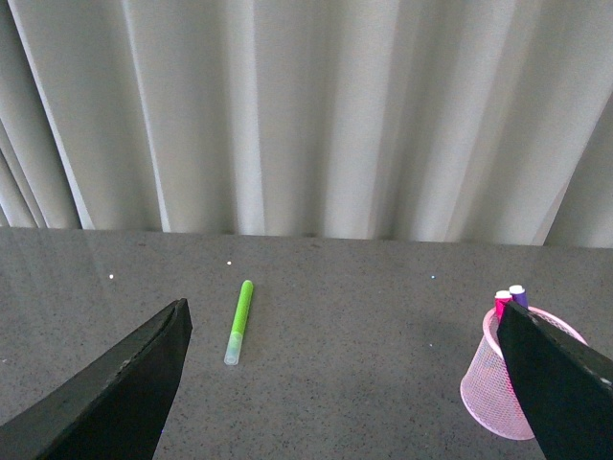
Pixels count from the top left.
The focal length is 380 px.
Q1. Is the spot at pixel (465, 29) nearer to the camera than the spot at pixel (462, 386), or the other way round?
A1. The spot at pixel (462, 386) is closest.

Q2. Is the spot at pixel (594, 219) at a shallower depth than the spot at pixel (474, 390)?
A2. No.

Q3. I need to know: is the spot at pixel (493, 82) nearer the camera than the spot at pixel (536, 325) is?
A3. No.

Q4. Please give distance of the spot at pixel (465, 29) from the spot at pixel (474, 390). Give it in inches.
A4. It's about 17.3 inches.

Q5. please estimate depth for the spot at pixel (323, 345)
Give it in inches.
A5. About 17.9 inches from the camera.

